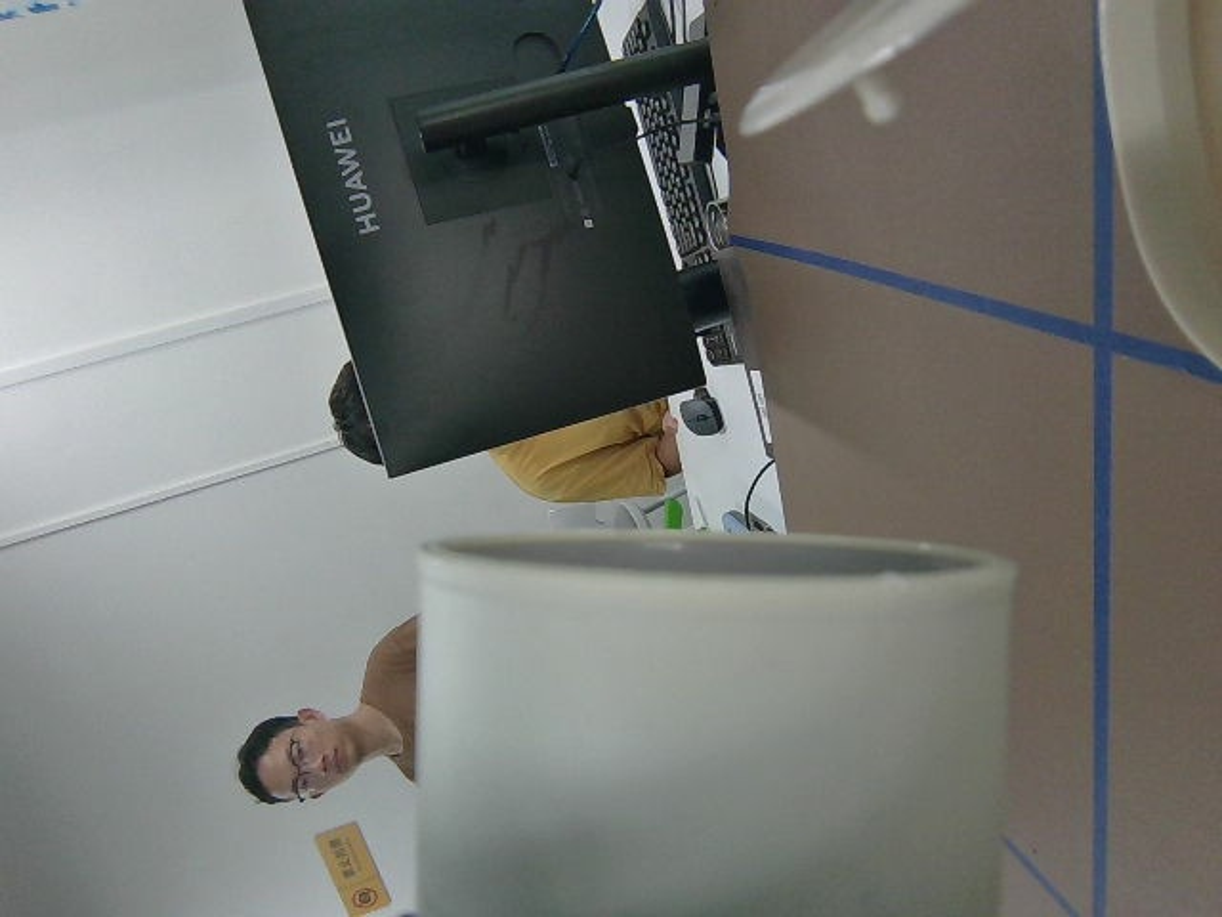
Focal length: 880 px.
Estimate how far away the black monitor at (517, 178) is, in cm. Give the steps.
Physical span ≈ 31.1 cm
Opposite edges: (316, 239), (634, 144)
Span in pixels = √((634 − 316)² + (239 − 144)²) = 332 px
Distance from the camera = focal length × physical span ÷ span in pixels = 880 × 31.1 ÷ 332 = 82.4 cm
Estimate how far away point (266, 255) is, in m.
2.46
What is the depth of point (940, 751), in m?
0.15
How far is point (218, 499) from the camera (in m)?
2.59
